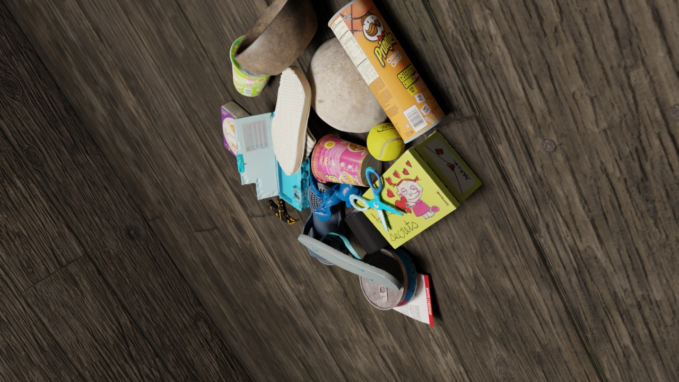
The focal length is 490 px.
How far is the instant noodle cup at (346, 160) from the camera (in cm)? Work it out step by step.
Opposite edges: (310, 162), (380, 162)
Actual span ≈ 13.5 cm
Apparent span = 380 − 310 = 70 px
Depth = focal length × actual span / apparent span = 490 × 13.5 / 70 = 94.5 cm
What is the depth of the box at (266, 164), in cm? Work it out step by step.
Opposite edges: (271, 112), (271, 197)
Actual span ≈ 19.4 cm
Apparent span = 197 − 112 = 85 px
Depth = focal length × actual span / apparent span = 490 × 19.4 / 85 = 111.8 cm
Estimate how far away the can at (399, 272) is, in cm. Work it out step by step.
Opposite edges: (388, 248), (388, 310)
Actual span ≈ 13.2 cm
Apparent span = 310 − 248 = 62 px
Depth = focal length × actual span / apparent span = 490 × 13.2 / 62 = 104.3 cm
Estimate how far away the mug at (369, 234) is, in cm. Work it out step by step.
Opposite edges: (348, 213), (379, 250)
Actual span ≈ 10.0 cm
Apparent span = √((379 − 348)² + (250 − 213)²) = 48 px
Depth = focal length × actual span / apparent span = 490 × 10.0 / 48 = 102.1 cm
